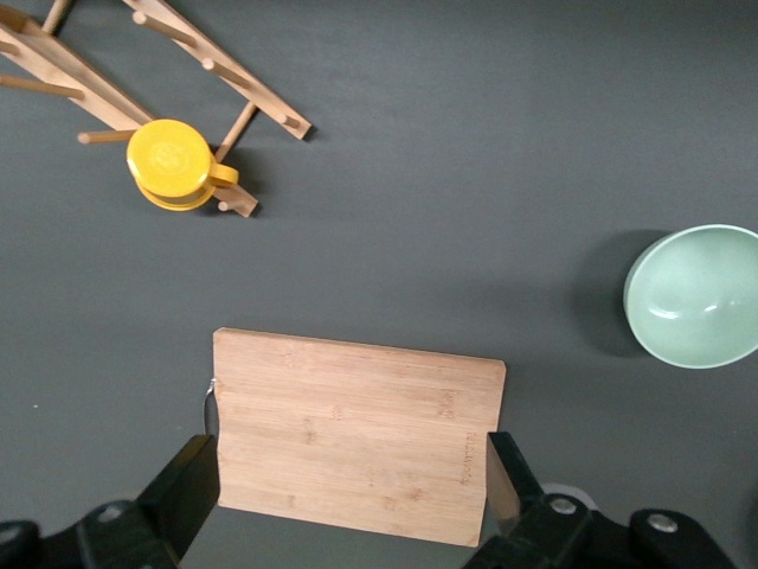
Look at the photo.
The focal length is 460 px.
Question: How far is the cutting board at (348, 435) laterally from where the fingertips are, in mm? A rough figure will do. Write numbers in words.
Answer: left: thirty millimetres

Question: Give me the side offset to the round mint-green bowl at (691, 291), measured from the fingertips. [mm] A rough figure will do. Write numbers in words.
Answer: right: three hundred nineteen millimetres

Question: Vertical misalignment, gripper frame, to the round mint-green bowl at (691, 291): how much and which way, in mm? A rough figure will do. Write numbers in words.
Answer: up: thirty-five millimetres

